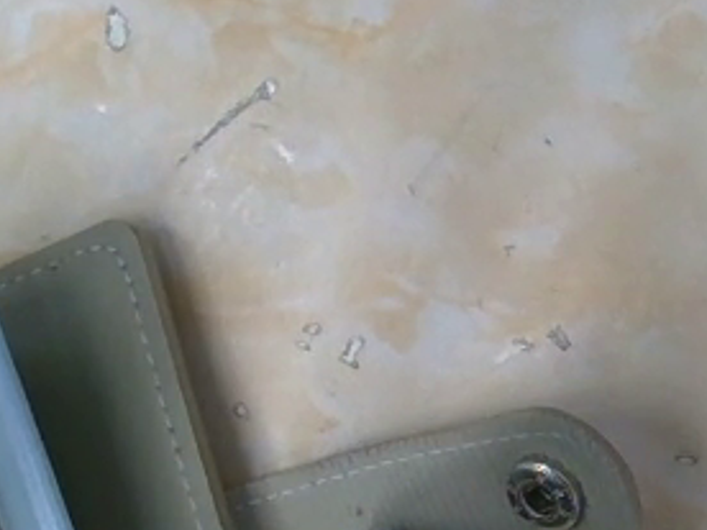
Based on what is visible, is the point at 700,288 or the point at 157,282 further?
the point at 157,282

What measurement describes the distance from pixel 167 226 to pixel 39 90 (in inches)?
1.15

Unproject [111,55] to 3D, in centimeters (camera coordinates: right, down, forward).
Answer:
(-3.5, -3.0, 16.7)

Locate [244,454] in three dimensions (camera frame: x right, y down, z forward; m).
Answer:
(-0.015, 0.027, 0.158)

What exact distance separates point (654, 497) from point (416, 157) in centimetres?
5.5

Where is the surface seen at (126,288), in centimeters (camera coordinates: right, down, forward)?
(-3.1, 0.4, 15.7)

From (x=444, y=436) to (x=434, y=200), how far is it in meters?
0.031

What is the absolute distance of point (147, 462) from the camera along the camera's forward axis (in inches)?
6.10

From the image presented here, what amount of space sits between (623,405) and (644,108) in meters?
0.038

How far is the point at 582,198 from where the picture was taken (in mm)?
143

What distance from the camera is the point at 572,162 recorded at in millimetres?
143

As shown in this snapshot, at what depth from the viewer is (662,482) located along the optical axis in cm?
13.8

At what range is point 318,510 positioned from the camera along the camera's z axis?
0.152 metres

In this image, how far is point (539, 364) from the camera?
14.4 centimetres

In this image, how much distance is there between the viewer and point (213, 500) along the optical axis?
0.154 meters

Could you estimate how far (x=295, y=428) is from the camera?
155 mm

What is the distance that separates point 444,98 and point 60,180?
0.195 feet

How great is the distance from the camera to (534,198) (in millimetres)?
145

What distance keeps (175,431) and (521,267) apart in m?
0.053
